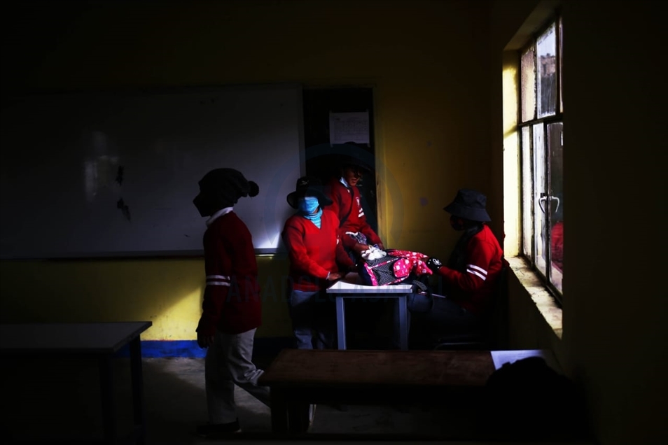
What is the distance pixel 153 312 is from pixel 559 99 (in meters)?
3.77

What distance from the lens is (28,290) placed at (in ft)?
18.5

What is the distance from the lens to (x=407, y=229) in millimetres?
5270

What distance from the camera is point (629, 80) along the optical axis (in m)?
1.71

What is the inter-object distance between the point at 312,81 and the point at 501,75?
1505mm

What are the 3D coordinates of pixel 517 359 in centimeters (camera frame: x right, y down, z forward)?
(79, 59, 289)

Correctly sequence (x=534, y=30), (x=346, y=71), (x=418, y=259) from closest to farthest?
1. (x=534, y=30)
2. (x=418, y=259)
3. (x=346, y=71)

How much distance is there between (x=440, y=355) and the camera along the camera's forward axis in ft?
10.1

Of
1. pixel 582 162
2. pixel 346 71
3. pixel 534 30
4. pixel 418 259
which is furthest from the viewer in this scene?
pixel 346 71

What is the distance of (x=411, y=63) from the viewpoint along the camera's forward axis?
514 cm

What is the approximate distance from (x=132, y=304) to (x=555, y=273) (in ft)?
11.7

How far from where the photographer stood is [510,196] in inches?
173

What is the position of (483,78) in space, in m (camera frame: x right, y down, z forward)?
(1.14, -1.10, 5.09)

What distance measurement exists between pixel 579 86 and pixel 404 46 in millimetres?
3043

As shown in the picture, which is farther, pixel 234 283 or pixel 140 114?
pixel 140 114

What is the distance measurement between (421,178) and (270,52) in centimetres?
154

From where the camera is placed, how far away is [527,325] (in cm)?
364

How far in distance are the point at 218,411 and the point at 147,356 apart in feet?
6.24

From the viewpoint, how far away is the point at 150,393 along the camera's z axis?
4730 mm

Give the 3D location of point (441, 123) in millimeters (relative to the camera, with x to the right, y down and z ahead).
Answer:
(830, -765, 5160)

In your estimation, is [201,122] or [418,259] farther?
[201,122]

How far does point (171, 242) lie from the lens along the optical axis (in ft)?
17.9

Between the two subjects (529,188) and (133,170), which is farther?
(133,170)
